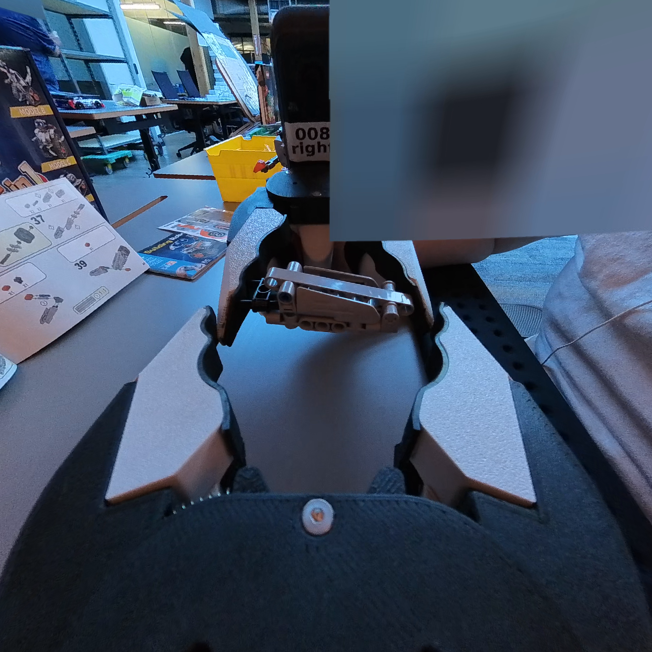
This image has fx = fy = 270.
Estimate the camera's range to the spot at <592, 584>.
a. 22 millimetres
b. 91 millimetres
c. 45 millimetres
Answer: c.
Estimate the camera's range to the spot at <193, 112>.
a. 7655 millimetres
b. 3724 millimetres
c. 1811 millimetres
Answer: b.
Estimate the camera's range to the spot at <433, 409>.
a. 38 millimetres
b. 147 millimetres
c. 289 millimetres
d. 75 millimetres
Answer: d.
